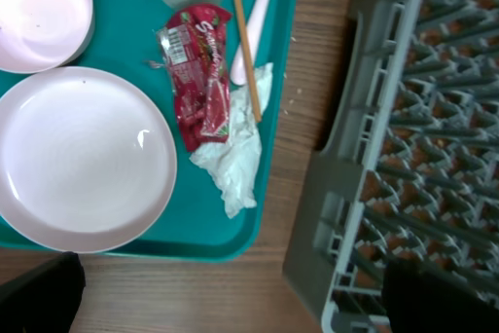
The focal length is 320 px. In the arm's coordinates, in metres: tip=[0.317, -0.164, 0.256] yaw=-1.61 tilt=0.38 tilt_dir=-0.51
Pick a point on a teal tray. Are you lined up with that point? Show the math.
Teal tray: at (193, 234)
Spot straight below the gripper: (193, 163)
Error right in the picture ~ -0.001 m
Error up in the picture ~ -0.084 m
Picture right, in the arm's axes = (cos(yaw), sin(yaw)) = (cos(-1.61), sin(-1.61)) = (-0.039, -0.999)
Picture up, in the arm's axes = (-sin(yaw), cos(yaw)) = (0.999, -0.039)
Move = error right * picture right + error up * picture up = -0.001 * (-0.039, -0.999) + (-0.084) * (0.999, -0.039) = (-0.084, 0.004) m
Target = tip + move = (0.317, -0.164) + (-0.084, 0.004) = (0.233, -0.160) m
Length of the move = sqrt((-0.084)**2 + 0.004**2) = 0.084 m
Lined up (within 0.02 m)? 0.084 >= 0.02, so no
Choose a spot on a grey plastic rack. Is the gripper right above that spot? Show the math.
Grey plastic rack: at (424, 188)
Spot straight below the gripper: (193, 163)
Error right in the picture ~ 0.271 m
Error up in the picture ~ -0.033 m
Picture right, in the arm's axes = (cos(yaw), sin(yaw)) = (cos(-1.61), sin(-1.61)) = (-0.039, -0.999)
Picture up, in the arm's axes = (-sin(yaw), cos(yaw)) = (0.999, -0.039)
Move = error right * picture right + error up * picture up = 0.271 * (-0.039, -0.999) + (-0.033) * (0.999, -0.039) = (-0.044, -0.269) m
Target = tip + move = (0.317, -0.164) + (-0.044, -0.269) = (0.273, -0.433) m
Length of the move = sqrt((-0.044)**2 + (-0.269)**2) = 0.273 m
Lined up (within 0.02 m)? 0.273 >= 0.02, so no
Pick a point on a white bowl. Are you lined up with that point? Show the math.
White bowl: at (79, 158)
Spot straight below the gripper: (193, 163)
Error right in the picture ~ -0.117 m
Error up in the picture ~ 0.004 m
Picture right, in the arm's axes = (cos(yaw), sin(yaw)) = (cos(-1.61), sin(-1.61)) = (-0.039, -0.999)
Picture up, in the arm's axes = (-sin(yaw), cos(yaw)) = (0.999, -0.039)
Move = error right * picture right + error up * picture up = -0.117 * (-0.039, -0.999) + 0.004 * (0.999, -0.039) = (0.009, 0.117) m
Target = tip + move = (0.317, -0.164) + (0.009, 0.117) = (0.326, -0.047) m
Length of the move = sqrt(0.009**2 + 0.117**2) = 0.117 m
Lined up (within 0.02 m)? 0.117 >= 0.02, so no
